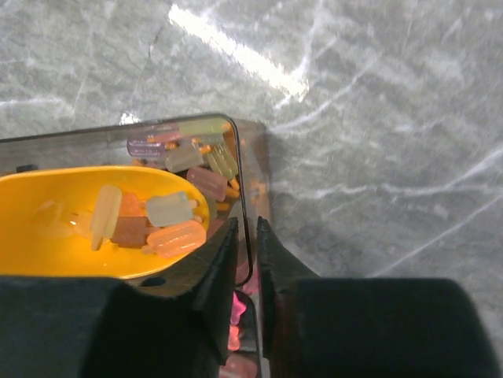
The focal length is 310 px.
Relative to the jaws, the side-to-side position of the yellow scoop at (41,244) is 113 mm left.
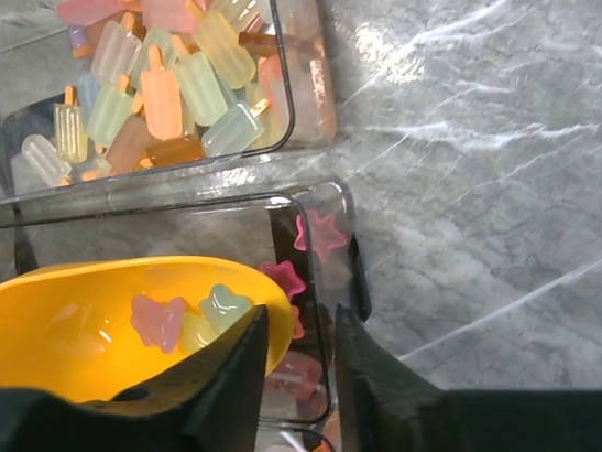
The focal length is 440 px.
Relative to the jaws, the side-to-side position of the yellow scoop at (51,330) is 96 mm left.
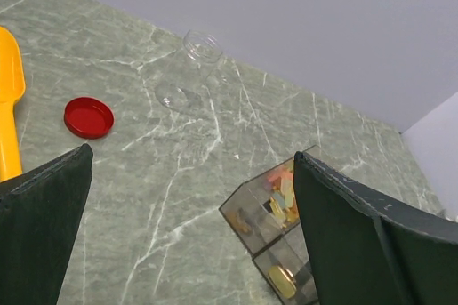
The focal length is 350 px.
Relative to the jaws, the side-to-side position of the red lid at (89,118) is 156 mm left.
